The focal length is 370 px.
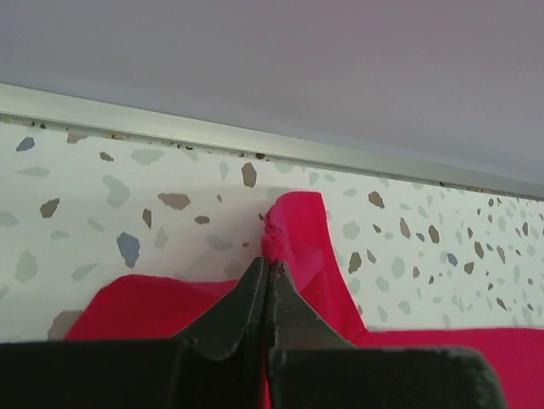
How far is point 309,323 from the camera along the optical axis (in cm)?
8.4

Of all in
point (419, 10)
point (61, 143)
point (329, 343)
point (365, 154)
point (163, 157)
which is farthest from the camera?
point (365, 154)

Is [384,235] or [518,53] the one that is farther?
[384,235]

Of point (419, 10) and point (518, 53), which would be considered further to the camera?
point (518, 53)

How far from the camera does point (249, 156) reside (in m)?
0.321

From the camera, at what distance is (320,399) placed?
0.100 ft

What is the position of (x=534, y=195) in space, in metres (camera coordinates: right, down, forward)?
(0.364, -0.013, 0.491)

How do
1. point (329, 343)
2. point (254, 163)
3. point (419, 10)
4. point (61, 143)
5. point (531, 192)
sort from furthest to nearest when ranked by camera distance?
point (531, 192) → point (254, 163) → point (61, 143) → point (419, 10) → point (329, 343)

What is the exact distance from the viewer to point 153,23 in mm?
205

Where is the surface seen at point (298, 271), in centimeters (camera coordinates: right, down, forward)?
(1.9, 4.8, 26.1)

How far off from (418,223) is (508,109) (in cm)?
12.8

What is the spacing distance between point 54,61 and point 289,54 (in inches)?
5.68

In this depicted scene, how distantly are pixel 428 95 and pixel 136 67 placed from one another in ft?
0.704

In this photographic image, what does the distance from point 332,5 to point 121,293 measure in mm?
199

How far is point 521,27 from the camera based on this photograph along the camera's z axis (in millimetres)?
215

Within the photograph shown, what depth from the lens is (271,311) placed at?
0.301 feet

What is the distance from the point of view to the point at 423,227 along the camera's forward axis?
14.16 inches

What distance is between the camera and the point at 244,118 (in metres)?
0.307

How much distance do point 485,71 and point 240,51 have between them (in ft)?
0.576

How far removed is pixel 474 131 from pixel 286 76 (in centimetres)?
20.8

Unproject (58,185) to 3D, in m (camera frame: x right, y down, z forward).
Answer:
(-0.127, -0.011, 0.224)

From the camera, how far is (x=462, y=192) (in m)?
0.407

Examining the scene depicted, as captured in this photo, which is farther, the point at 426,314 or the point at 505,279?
the point at 505,279
